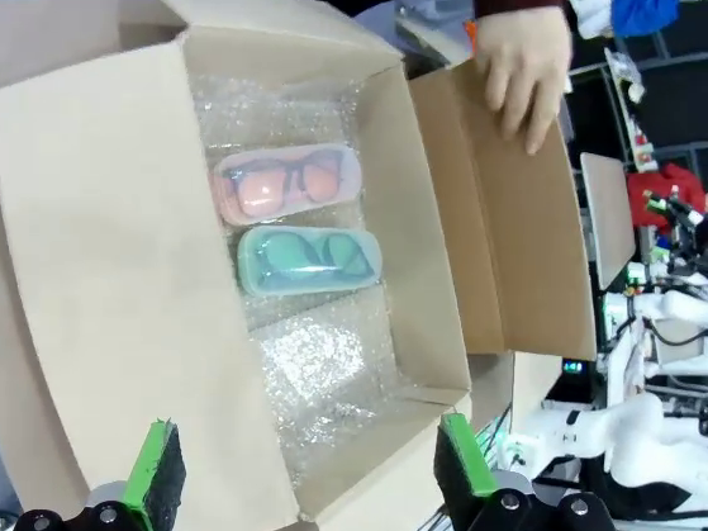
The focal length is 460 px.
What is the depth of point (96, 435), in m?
0.257
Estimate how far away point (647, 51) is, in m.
3.073
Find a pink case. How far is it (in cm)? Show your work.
Pixel: (261, 184)
Edge pixels: (279, 148), (294, 211)
Size in the image = sqrt((294 - 279)^2 + (211 - 148)^2) = 65 px
Actual size ≈ 5.9 cm
Depth = focal length * actual size / size in the image = 460 * 5.9 / 65 = 41.8 cm
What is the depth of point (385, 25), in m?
1.885
